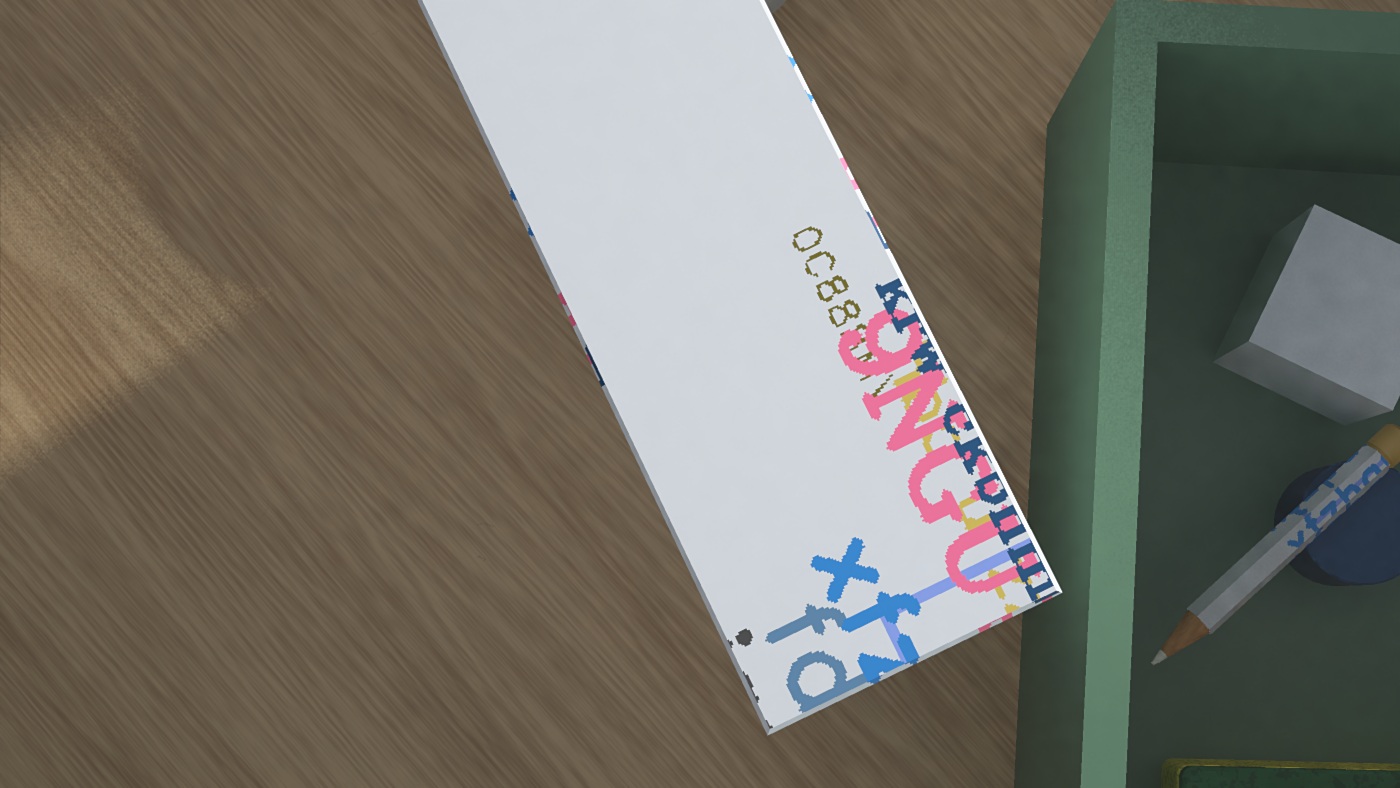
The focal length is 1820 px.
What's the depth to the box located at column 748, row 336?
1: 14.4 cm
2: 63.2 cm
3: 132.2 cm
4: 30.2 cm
4
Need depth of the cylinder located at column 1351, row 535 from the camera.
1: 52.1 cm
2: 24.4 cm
1
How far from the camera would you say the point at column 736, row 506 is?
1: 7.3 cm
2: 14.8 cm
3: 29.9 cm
3
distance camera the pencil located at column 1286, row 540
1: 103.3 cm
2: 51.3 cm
2
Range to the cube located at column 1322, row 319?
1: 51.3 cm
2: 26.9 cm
1
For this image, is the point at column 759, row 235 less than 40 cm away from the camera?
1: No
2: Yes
2
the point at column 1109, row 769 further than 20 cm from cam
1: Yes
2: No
1
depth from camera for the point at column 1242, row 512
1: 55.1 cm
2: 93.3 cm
1
